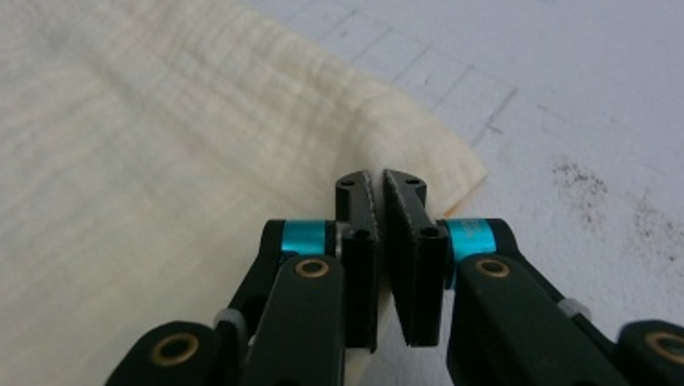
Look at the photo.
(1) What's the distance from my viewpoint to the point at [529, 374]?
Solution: Maybe 4.8 cm.
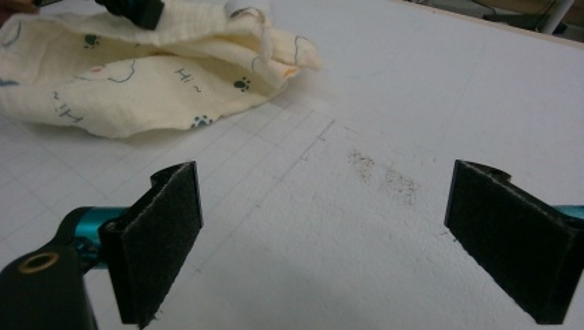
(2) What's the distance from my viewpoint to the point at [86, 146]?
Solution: Maybe 20.5 cm.
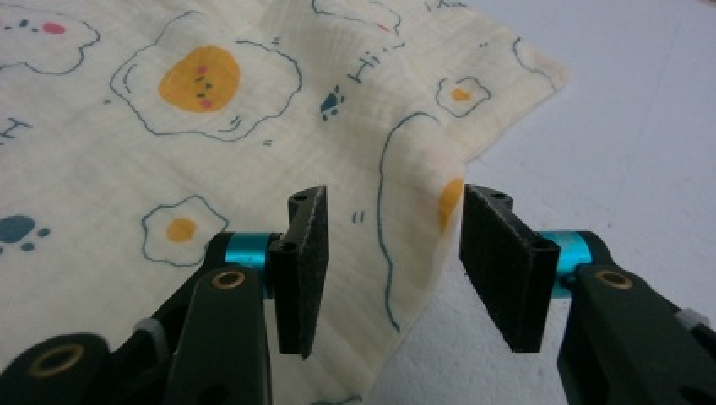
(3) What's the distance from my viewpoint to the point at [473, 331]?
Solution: Maybe 11.9 cm.
